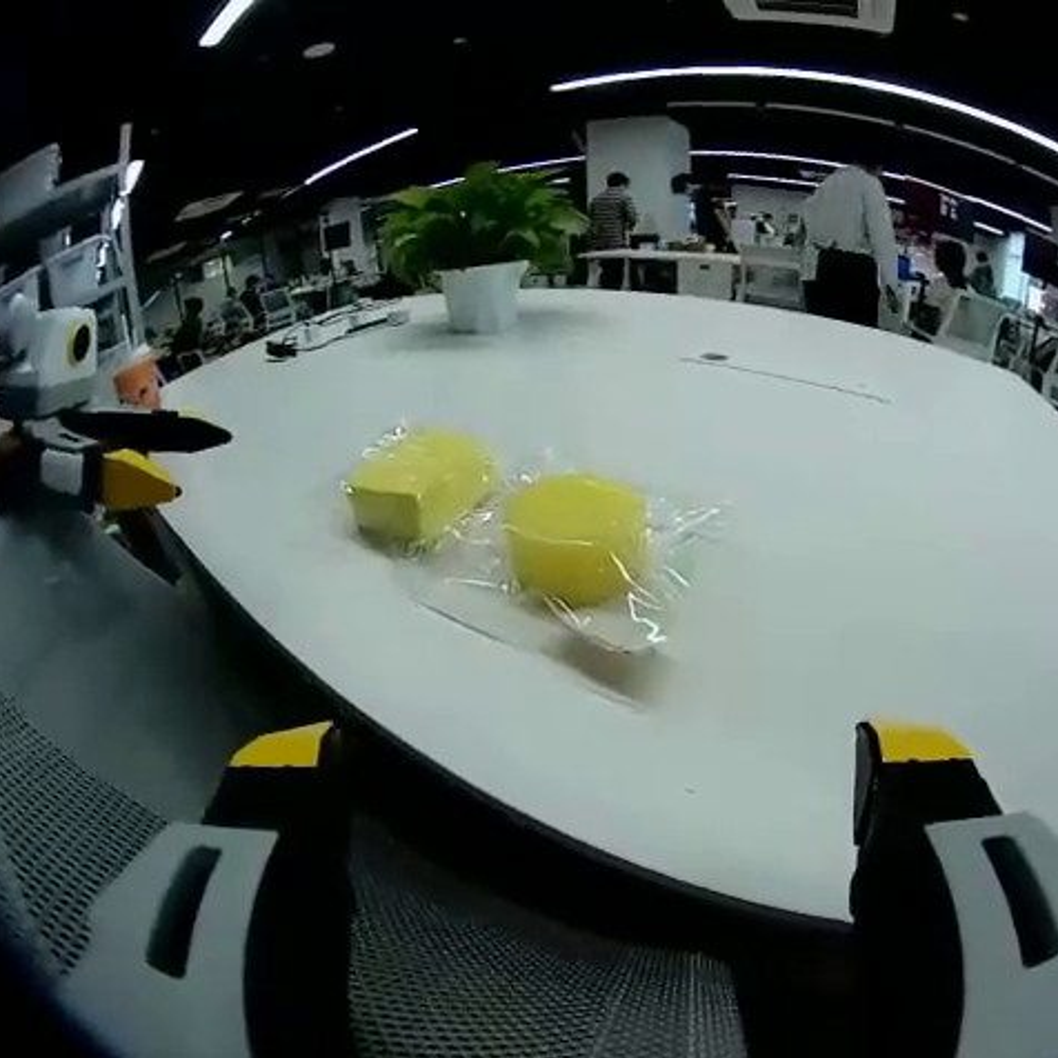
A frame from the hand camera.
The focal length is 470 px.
The way the potted plant must go, vertically in the frame, to land at the round yellow block at (579, 539) is down.
Along the camera's depth axis, the round yellow block at (579, 539) relative to the potted plant is closer.
